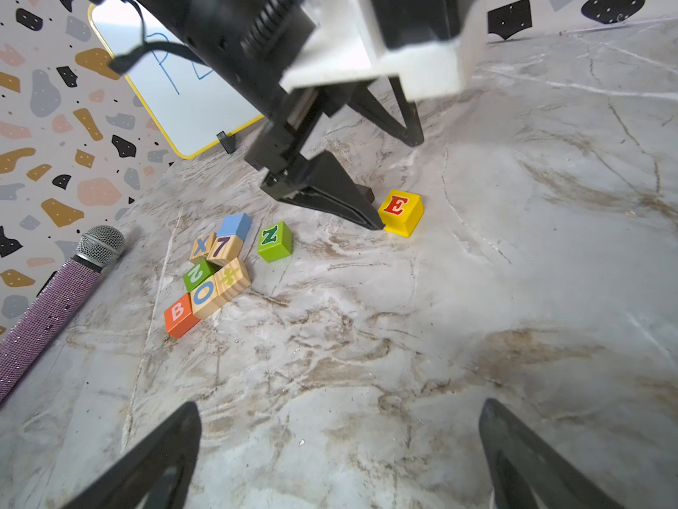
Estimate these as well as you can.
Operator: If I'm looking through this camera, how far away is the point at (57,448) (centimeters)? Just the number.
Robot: 27.1
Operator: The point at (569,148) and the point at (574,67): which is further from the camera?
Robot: point at (574,67)
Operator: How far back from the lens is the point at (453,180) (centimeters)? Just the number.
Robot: 25.2
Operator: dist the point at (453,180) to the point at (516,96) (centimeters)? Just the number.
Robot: 11.3
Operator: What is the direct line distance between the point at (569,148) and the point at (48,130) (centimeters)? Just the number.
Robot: 71.3
